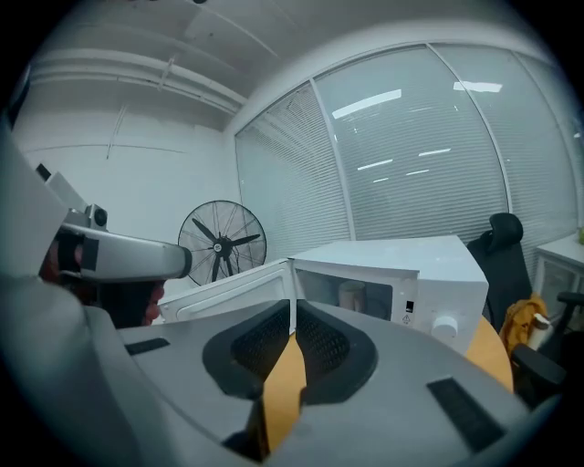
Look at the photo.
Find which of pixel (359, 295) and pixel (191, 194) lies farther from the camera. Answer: pixel (191, 194)
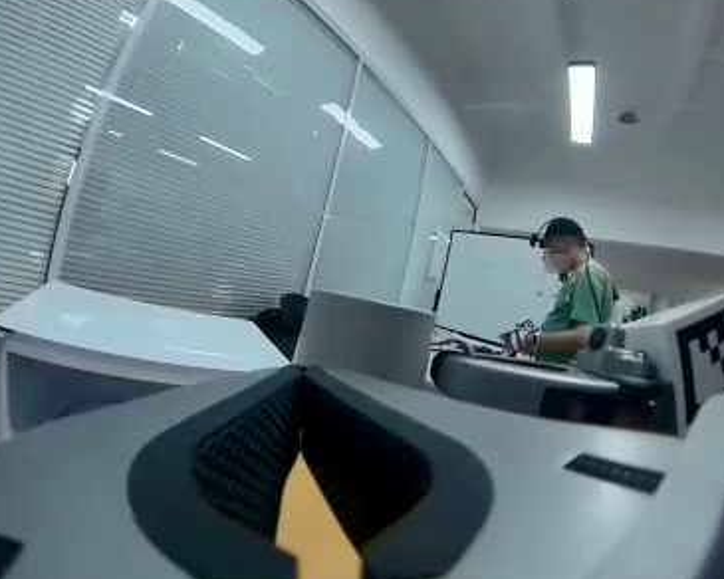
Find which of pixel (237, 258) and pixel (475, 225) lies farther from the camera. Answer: pixel (475, 225)
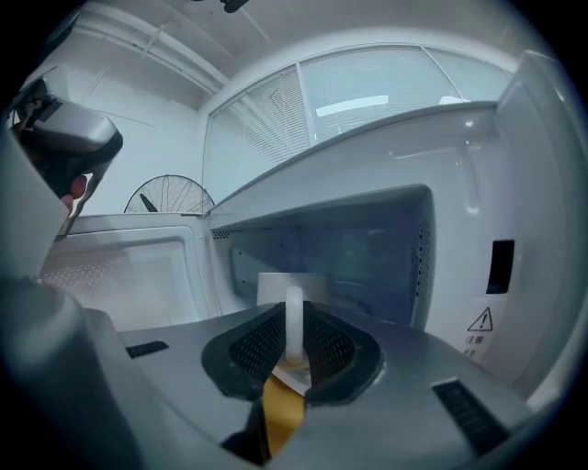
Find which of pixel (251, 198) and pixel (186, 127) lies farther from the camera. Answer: pixel (186, 127)
